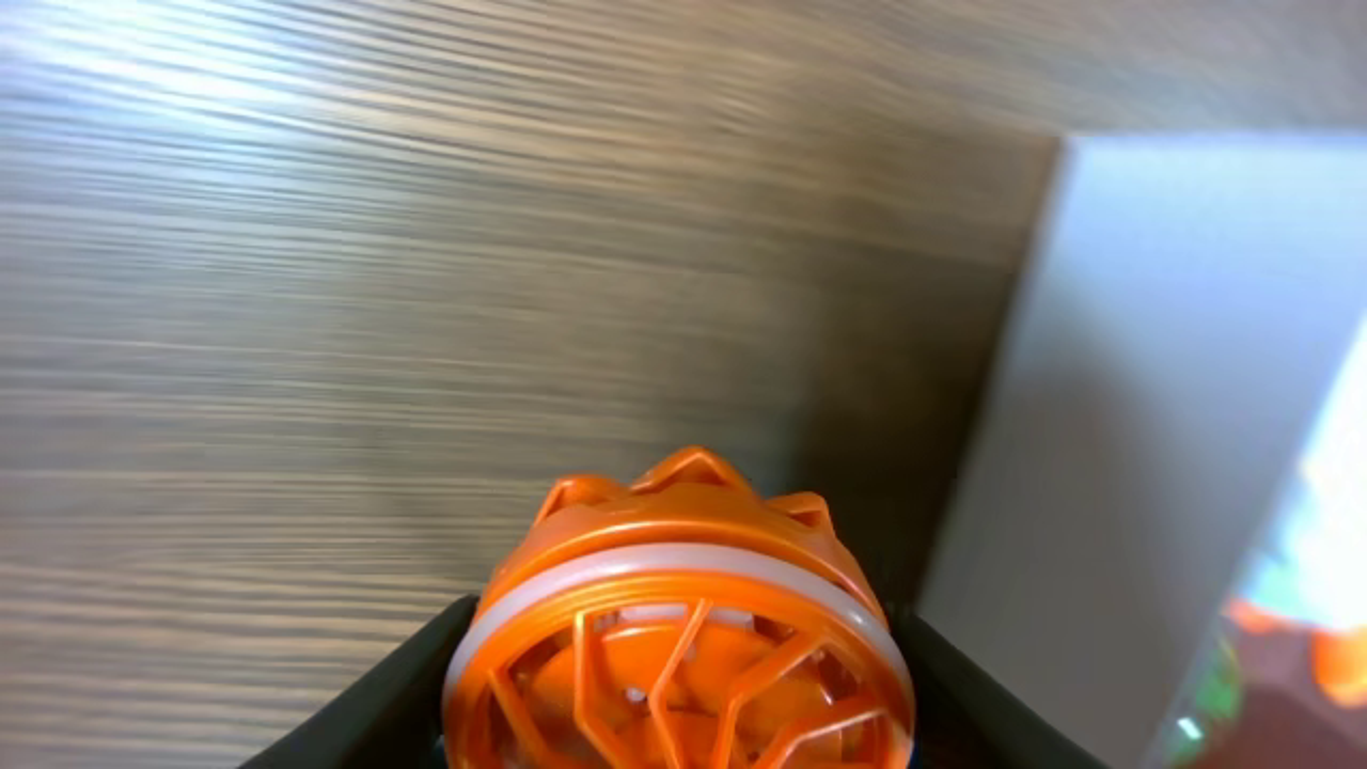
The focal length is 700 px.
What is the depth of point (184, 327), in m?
0.171
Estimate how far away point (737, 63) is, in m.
0.175
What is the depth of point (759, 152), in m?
0.183
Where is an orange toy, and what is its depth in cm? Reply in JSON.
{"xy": [676, 648], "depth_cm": 6.9}
